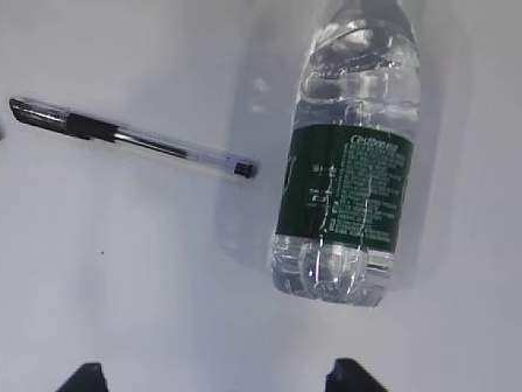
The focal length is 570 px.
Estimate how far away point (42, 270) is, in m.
0.35
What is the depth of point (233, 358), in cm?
33.3
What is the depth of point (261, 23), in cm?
32.8
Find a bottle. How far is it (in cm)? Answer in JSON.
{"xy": [359, 92], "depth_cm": 26.6}
